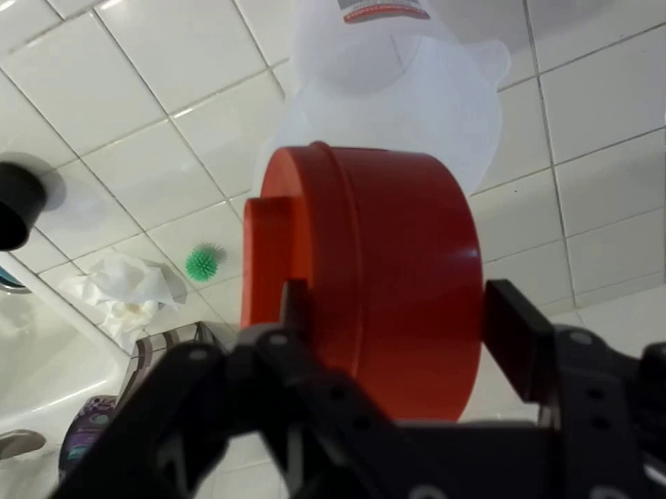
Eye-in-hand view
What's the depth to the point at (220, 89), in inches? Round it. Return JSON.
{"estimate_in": 19}
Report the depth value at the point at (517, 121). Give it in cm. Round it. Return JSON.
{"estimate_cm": 52}
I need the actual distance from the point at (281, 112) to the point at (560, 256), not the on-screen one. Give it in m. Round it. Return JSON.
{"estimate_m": 0.39}
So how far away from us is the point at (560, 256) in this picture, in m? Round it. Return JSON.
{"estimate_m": 0.65}
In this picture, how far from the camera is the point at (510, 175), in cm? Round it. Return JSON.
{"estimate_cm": 56}
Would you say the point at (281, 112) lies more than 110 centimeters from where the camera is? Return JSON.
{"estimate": false}
